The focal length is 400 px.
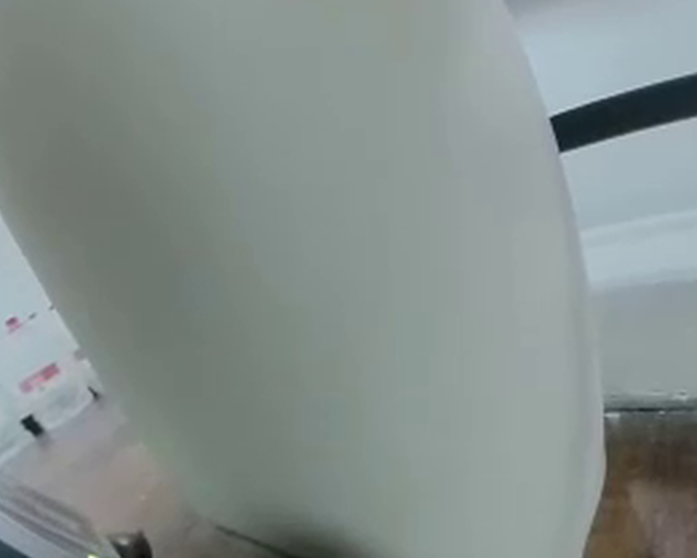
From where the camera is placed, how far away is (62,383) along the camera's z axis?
168.3 cm

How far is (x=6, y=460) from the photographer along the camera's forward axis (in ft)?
4.343

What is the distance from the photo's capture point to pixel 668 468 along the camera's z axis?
232mm

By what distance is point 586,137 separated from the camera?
0.343m

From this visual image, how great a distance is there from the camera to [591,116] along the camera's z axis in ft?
1.113

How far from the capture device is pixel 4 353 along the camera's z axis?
154.9 cm

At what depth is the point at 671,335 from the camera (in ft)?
0.981
